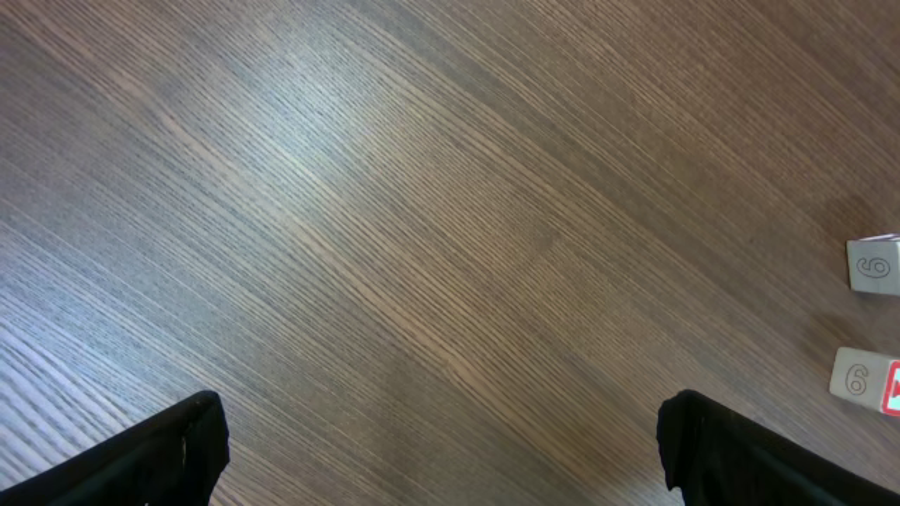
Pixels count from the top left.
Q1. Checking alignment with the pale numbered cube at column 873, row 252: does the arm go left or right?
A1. right

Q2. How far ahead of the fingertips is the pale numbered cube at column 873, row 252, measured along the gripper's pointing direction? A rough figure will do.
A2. 0.16 meters

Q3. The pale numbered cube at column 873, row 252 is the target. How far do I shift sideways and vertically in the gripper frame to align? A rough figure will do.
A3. 0.24 meters right, 0.04 meters down

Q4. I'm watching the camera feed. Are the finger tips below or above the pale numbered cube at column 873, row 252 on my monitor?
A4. below

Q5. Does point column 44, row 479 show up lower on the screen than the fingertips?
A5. yes

